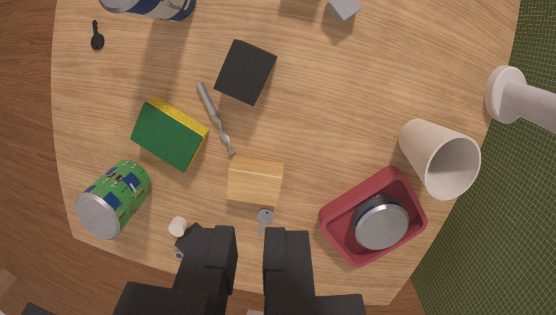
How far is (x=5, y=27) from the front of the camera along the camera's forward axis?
779 mm

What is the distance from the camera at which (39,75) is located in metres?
0.90

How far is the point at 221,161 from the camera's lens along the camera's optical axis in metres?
0.36

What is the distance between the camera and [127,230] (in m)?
0.42

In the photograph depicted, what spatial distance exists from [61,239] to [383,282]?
188.9cm

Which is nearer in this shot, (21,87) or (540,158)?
(540,158)

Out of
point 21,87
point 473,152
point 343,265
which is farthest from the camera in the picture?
point 21,87

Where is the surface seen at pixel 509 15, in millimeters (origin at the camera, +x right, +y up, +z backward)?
(353, 217, -257)

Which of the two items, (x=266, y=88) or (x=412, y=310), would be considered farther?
(x=412, y=310)

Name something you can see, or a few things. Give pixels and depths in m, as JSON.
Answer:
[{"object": "sponge", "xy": [168, 134], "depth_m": 0.310}, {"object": "key", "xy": [264, 218], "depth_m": 0.394}, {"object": "can", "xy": [113, 199], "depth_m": 0.285}, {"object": "cup", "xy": [446, 163], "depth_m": 0.299}, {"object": "block", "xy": [244, 71], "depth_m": 0.266}, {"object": "cube", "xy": [343, 8], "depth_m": 0.257}]

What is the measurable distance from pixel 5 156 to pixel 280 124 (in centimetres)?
191.4

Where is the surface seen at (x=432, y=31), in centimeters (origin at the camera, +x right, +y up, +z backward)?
(20.3, 16.5, -28.3)

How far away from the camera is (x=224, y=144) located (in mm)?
353

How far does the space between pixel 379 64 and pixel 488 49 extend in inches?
7.37

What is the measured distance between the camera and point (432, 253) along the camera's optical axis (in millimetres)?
538

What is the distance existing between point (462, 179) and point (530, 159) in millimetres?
221

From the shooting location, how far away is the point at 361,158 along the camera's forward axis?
0.36m

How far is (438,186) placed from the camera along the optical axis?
0.28 meters
